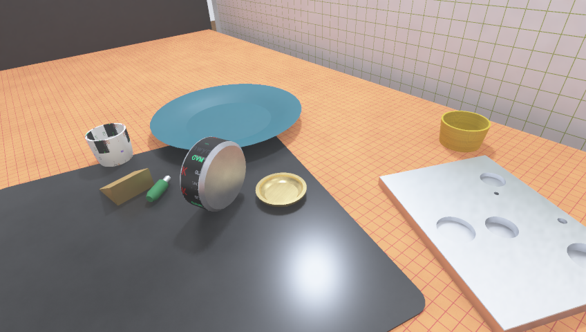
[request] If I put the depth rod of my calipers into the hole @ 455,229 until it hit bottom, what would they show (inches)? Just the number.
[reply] 0.2
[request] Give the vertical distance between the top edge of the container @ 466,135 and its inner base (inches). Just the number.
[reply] 1.3
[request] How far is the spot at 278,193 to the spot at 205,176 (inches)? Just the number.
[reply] 4.1
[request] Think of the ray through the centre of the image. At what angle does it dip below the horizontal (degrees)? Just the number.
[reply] 35
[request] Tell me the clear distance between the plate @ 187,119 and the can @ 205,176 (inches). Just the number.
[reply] 1.9
